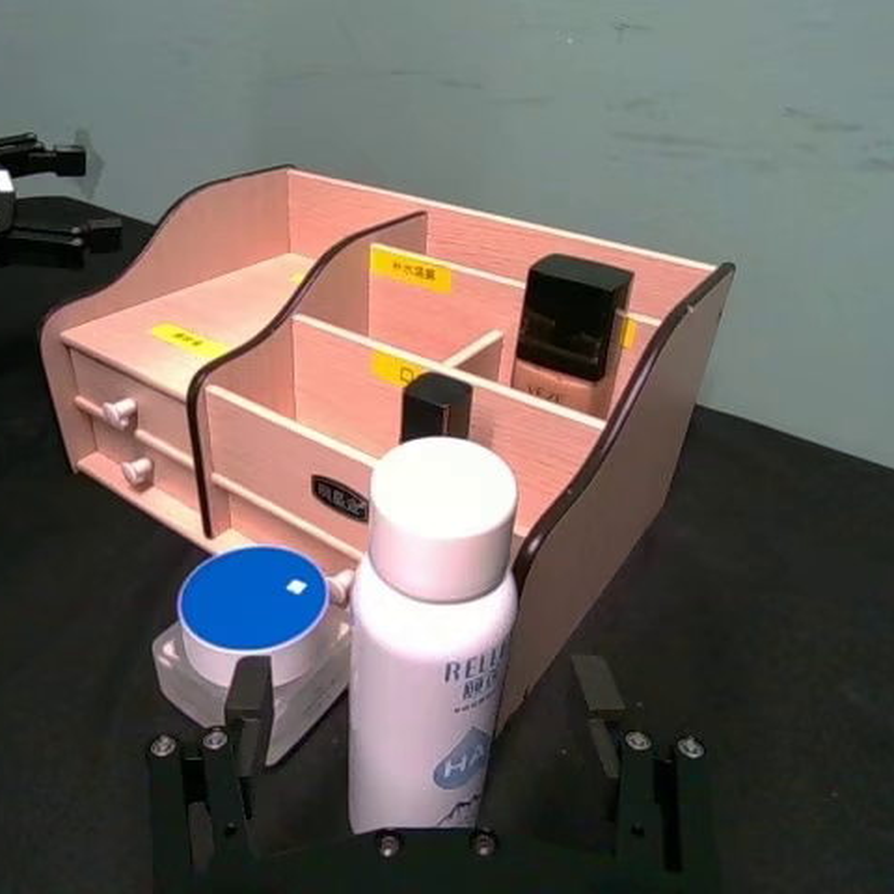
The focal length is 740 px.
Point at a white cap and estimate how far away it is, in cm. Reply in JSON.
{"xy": [442, 492], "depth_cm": 17.1}
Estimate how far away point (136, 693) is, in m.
0.290
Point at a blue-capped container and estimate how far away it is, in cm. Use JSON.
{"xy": [252, 600], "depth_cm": 26.0}
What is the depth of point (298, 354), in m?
0.355
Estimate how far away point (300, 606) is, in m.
0.257
